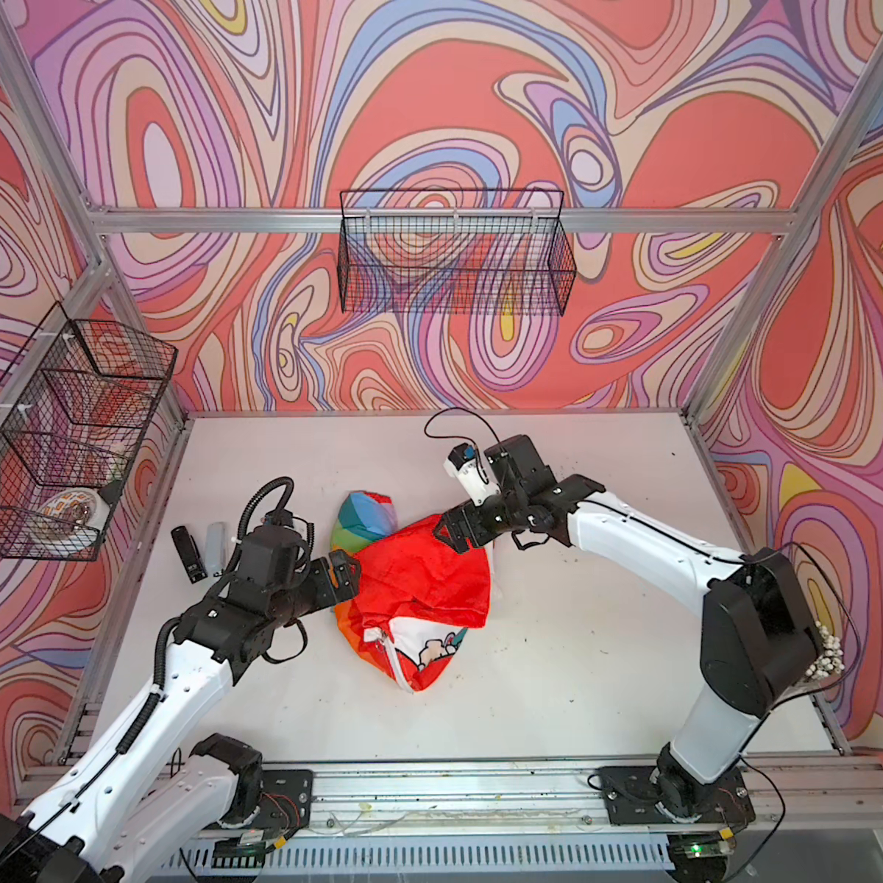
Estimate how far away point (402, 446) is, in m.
0.794
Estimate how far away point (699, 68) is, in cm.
76.9
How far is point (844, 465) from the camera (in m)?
0.827
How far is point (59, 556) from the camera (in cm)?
69.5
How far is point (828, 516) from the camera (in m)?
0.863
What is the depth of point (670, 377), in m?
1.201
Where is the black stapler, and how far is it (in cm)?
(188, 550), 96.6 cm
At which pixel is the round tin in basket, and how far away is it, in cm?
(74, 516), 71.7 cm
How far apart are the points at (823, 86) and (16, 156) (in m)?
1.166
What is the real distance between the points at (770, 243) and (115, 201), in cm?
112.6
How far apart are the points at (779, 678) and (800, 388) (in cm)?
62.9
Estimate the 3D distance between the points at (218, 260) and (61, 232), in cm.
24.1
